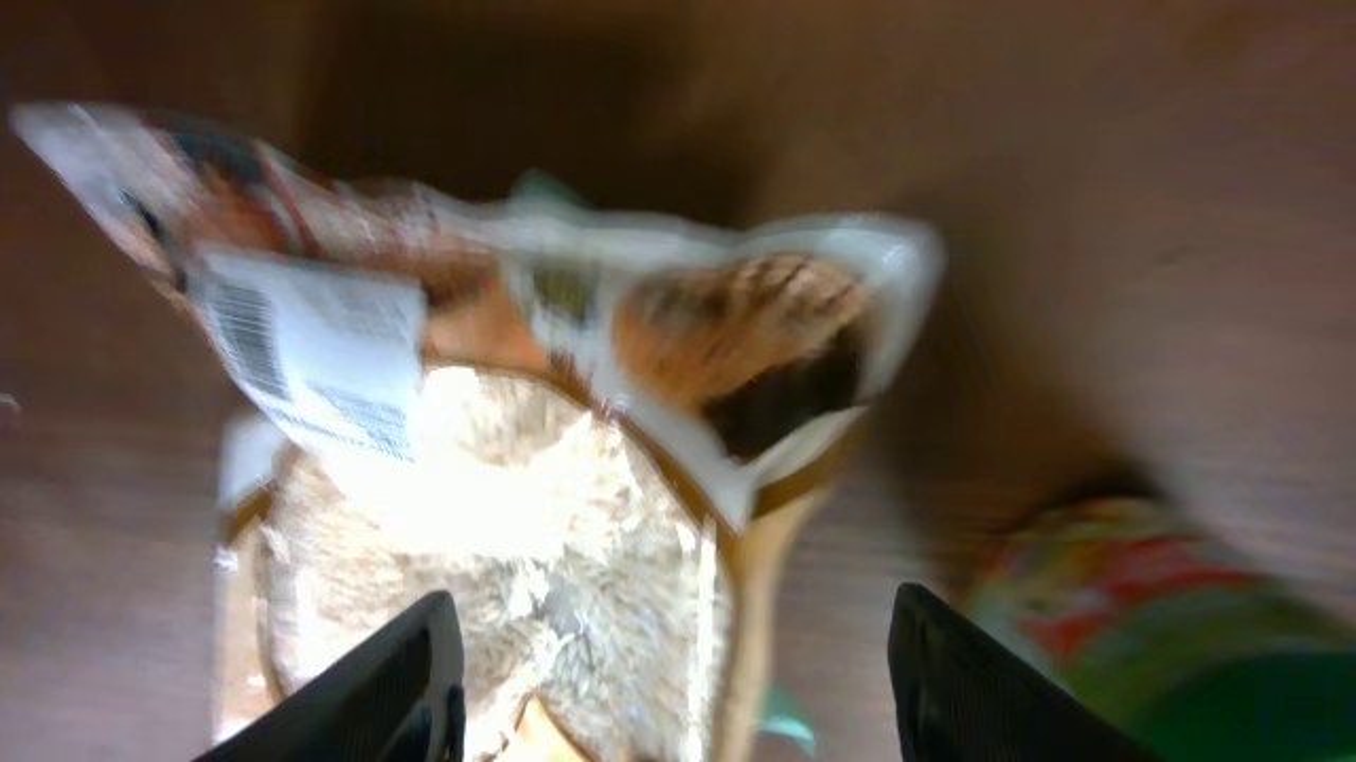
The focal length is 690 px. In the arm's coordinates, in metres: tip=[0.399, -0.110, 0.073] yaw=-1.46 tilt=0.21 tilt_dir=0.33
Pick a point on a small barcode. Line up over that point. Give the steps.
Small barcode: pixel (238, 303)
Spot straight below the gripper: (684, 514)
Error right in the picture ≈ -0.085 m
Error up in the picture ≈ 0.038 m
Picture right, in the arm's axes = (cos(yaw), sin(yaw)) = (cos(-1.46), sin(-1.46)) = (0.111, -0.994)
Picture up, in the arm's axes = (-sin(yaw), cos(yaw)) = (0.994, 0.111)
Move = error right · picture right + error up · picture up = -0.085 · (0.111, -0.994) + 0.038 · (0.994, 0.111) = (0.028, 0.089) m
New position = tip + move = (0.399, -0.110) + (0.028, 0.089) = (0.427, -0.021) m
Distance to move = √(0.028² + 0.089²) = 0.093 m
Lined up before the move (within 0.02 m)? 0.093 ≥ 0.02, so no
